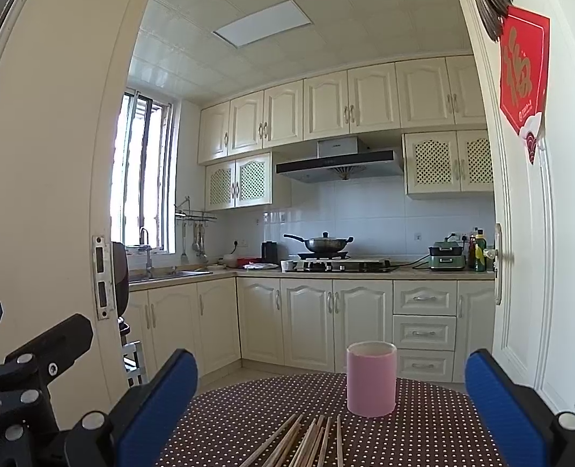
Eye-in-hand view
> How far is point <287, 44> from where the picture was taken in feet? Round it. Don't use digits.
Seven feet
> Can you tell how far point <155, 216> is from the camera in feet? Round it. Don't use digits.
Nine feet
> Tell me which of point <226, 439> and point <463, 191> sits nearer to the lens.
Point <226, 439>
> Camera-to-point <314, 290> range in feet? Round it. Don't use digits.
Seven feet
